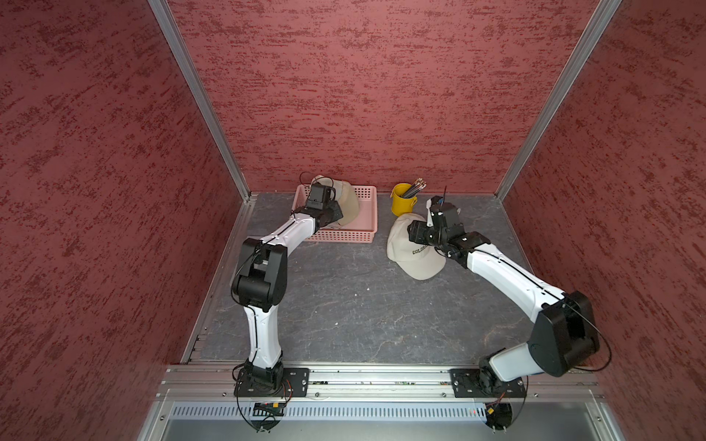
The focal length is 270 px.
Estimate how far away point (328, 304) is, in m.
0.907
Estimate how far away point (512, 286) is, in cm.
50.5
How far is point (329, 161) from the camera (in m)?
1.130
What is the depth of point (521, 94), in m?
0.911
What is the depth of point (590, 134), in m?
0.790
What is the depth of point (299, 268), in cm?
99.3
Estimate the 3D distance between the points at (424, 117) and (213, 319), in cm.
100.6
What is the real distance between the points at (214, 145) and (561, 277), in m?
1.333
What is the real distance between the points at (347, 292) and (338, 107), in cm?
65.4
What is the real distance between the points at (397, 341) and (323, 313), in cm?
25.4
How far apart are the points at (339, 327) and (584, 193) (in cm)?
86.4
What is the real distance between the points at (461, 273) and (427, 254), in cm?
14.0
